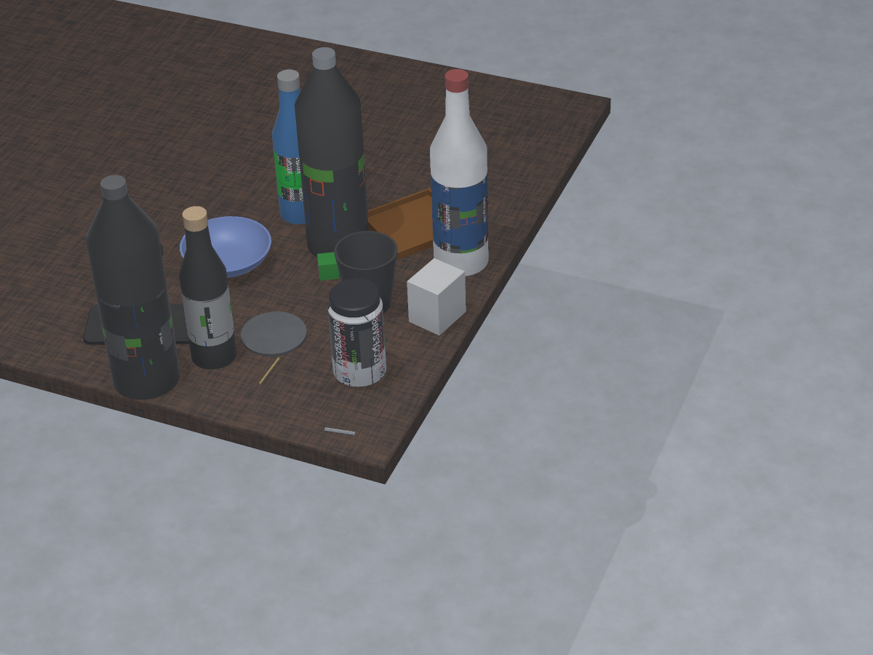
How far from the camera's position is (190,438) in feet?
10.79

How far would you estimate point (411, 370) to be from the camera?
243.4 centimetres

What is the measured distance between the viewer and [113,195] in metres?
2.23

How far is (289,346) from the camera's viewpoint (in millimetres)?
2471

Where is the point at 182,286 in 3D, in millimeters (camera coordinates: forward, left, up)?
(2375, 322, 52)

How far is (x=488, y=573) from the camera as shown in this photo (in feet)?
9.93

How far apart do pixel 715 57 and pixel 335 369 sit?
2.04 meters

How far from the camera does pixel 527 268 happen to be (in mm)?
3629

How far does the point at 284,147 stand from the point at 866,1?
2.19 metres

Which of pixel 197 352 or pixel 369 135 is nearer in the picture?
pixel 197 352

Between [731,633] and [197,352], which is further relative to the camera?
[731,633]

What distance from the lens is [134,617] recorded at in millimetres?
2975

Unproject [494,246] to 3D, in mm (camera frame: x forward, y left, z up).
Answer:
(2630, -81, 114)

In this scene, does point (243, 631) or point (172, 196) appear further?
point (243, 631)

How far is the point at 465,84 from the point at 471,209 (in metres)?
0.18

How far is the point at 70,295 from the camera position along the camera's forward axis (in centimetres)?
257.3

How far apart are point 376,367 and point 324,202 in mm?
280
